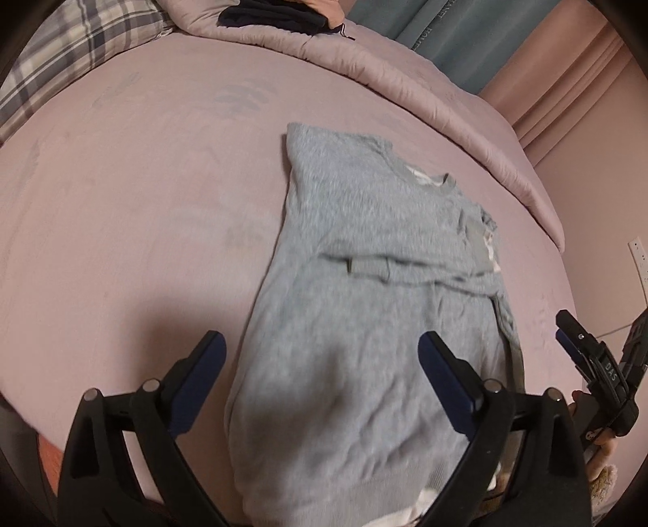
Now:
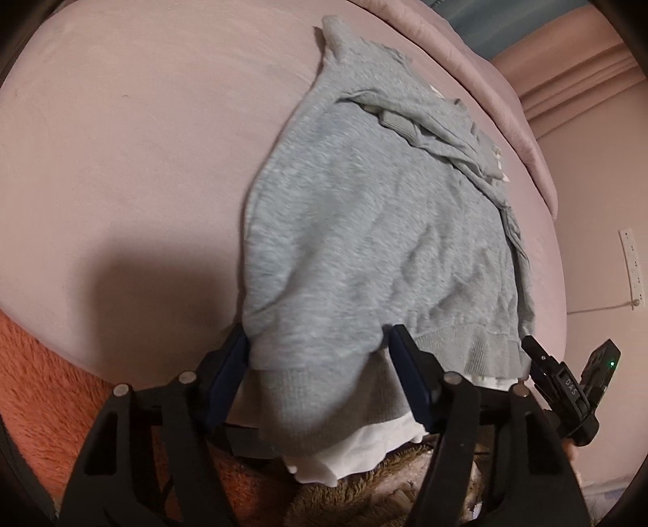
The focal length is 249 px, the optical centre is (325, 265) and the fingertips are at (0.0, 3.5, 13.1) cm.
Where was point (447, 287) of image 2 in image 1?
[412, 427]
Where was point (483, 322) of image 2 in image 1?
[444, 454]
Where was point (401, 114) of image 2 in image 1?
[371, 256]
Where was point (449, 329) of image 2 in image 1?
[402, 473]
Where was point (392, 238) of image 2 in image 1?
[351, 410]
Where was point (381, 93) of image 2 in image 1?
[345, 244]
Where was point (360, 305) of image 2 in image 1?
[314, 479]
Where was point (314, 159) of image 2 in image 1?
[277, 353]
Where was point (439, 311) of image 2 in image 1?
[396, 456]
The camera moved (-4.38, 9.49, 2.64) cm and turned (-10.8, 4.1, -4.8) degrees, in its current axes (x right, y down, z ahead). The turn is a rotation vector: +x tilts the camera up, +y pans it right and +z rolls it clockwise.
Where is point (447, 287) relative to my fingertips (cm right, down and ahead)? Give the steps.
Same point in image 1: (412, 427)
Lens distortion: too large to triangulate
Estimated depth ≈ 17.3 cm
Right of the camera ≈ 9.3 cm
Down from the camera ≈ 1.7 cm
From the fingertips = (right, down, depth) - fingertips = (9.3, 1.7, 17.3) - (0.0, 3.5, 13.1) = (9.3, -1.8, 4.2) cm
Is that point where the fingertips would close? no
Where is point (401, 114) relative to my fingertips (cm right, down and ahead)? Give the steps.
Same point in image 1: (371, 256)
Lens distortion: too large to triangulate
Estimated depth ≈ 19.4 cm
Right of the camera ≈ 7.1 cm
Down from the camera ≈ -14.2 cm
From the fingertips = (right, down, depth) - fingertips = (7.1, -14.2, 19.4) - (0.0, 3.5, 13.1) = (7.1, -17.7, 6.3) cm
Is that point where the fingertips would close? no
